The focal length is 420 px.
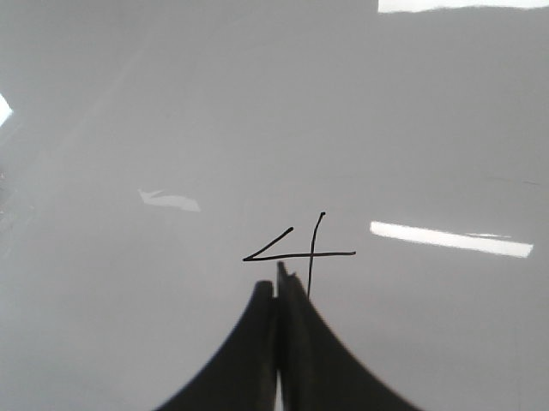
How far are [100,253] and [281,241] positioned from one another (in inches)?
8.82

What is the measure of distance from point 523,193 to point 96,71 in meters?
0.507

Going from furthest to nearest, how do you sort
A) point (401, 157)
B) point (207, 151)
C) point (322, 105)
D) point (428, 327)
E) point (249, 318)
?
point (207, 151), point (322, 105), point (401, 157), point (428, 327), point (249, 318)

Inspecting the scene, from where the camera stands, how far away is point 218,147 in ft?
1.575

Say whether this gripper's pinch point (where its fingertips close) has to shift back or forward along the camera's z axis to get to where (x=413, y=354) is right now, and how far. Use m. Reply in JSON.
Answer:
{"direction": "forward", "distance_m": 0.263}

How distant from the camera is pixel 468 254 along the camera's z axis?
1.252 ft

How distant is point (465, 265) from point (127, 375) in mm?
369

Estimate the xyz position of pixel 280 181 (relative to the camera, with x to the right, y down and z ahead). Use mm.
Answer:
(10, -16, 450)

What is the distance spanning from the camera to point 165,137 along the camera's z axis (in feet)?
1.651

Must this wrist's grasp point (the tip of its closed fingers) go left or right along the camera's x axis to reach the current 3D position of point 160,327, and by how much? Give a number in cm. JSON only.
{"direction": "left", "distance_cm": 12.4}

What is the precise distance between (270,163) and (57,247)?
29.0 cm

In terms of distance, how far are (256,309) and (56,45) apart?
0.608 m

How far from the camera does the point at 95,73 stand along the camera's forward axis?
0.550 meters

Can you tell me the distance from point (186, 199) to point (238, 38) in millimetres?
196

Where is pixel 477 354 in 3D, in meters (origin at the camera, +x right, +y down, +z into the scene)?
(0.175, 0.136, 0.364)

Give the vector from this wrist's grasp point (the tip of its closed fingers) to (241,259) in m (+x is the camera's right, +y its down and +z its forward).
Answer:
(-0.035, 0.036, 0.334)

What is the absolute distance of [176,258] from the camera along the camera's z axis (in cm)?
47.4

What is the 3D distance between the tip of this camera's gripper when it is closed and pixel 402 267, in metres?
0.307

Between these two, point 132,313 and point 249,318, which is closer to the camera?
point 249,318

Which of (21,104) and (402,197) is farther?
(21,104)

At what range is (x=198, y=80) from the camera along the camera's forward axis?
50.1cm

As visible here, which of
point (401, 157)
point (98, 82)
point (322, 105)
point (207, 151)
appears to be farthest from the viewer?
point (98, 82)

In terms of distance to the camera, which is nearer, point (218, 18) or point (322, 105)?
point (322, 105)

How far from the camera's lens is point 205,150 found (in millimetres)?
484

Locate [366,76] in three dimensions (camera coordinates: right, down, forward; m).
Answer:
(0.098, -0.123, 0.439)

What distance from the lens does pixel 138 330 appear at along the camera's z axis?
0.473 metres

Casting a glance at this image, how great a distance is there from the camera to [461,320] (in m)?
0.373
